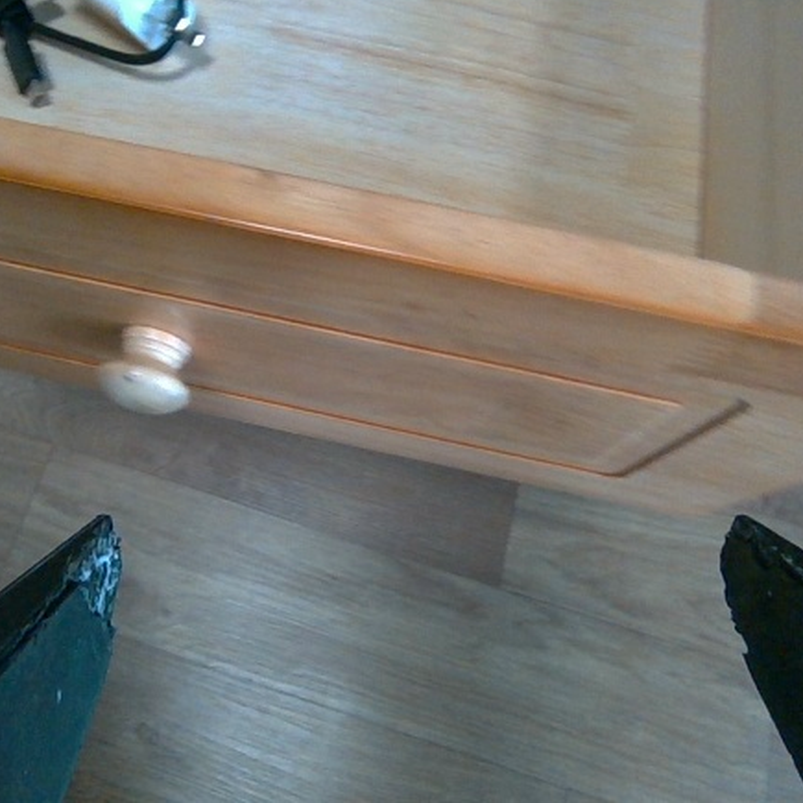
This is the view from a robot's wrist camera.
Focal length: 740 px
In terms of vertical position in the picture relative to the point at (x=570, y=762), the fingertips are further up.
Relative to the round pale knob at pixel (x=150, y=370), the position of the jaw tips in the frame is lower.
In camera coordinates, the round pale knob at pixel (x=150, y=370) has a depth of 196 millimetres.
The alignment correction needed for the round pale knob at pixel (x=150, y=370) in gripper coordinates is 60 millimetres left and 29 millimetres down.
